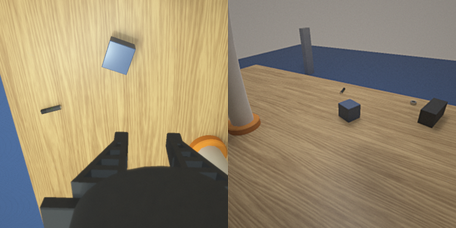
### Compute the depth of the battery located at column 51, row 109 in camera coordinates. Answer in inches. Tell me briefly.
Roughly 19.3 inches.

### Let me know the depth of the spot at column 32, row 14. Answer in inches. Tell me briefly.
Depth: 16.2 inches.

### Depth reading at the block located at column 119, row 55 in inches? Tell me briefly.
That's 15.4 inches.

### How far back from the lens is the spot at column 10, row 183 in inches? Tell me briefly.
Somewhere near 68.2 inches.

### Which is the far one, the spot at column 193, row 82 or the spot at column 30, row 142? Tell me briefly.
I think the spot at column 30, row 142.

